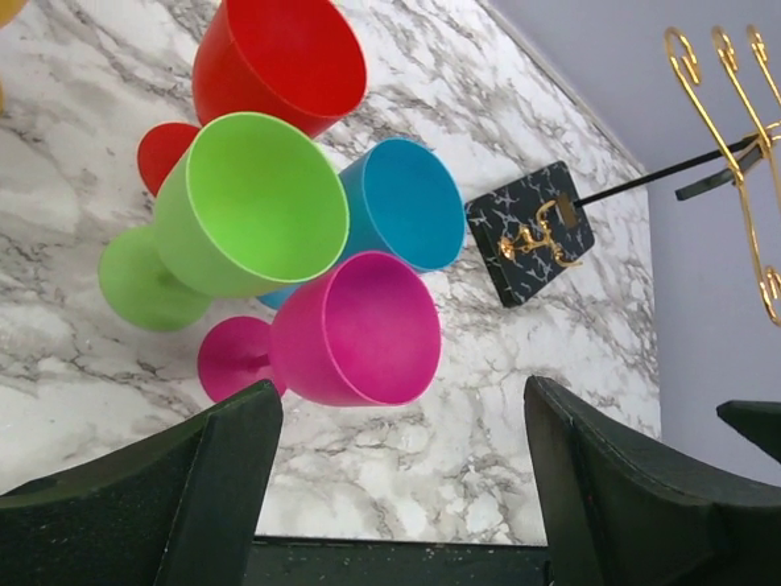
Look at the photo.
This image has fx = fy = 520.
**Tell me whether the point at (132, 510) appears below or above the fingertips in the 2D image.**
below

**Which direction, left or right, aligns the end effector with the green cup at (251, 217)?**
left

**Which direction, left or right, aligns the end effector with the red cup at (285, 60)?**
left

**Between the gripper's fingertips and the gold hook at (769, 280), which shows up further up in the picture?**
the gold hook at (769, 280)

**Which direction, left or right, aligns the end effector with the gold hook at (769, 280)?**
right

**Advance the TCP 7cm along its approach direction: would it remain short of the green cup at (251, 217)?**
yep

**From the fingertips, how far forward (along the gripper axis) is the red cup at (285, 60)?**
24.0cm

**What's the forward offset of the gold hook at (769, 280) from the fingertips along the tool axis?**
21.4cm

